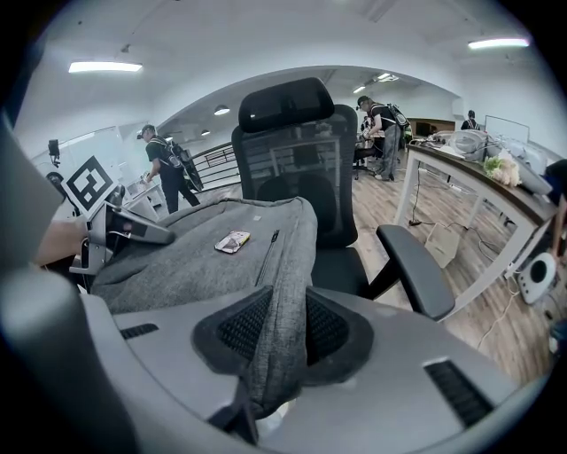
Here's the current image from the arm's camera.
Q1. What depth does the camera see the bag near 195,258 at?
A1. approx. 6.6 inches

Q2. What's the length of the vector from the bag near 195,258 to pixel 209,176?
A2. approx. 154.5 inches

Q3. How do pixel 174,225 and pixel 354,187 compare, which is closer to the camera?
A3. pixel 174,225

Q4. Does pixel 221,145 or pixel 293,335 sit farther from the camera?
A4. pixel 221,145

